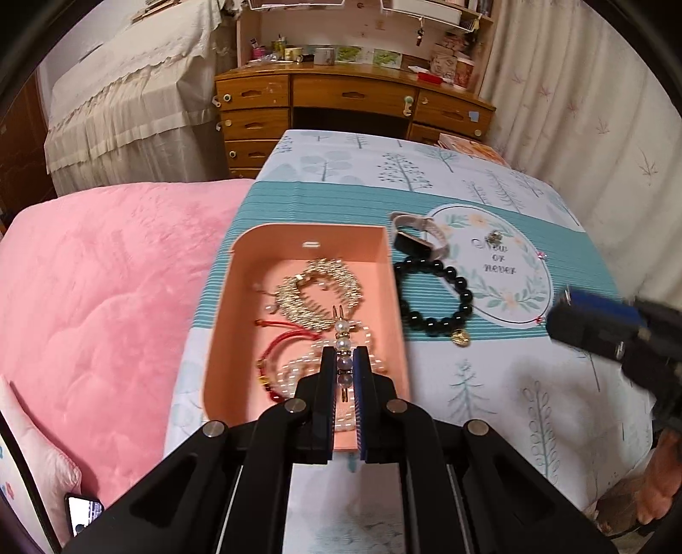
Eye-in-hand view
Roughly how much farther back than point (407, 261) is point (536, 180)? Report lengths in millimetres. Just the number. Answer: 218
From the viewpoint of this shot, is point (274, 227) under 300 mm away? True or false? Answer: True
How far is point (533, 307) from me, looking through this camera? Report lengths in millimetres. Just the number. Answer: 247
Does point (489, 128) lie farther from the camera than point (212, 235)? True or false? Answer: True
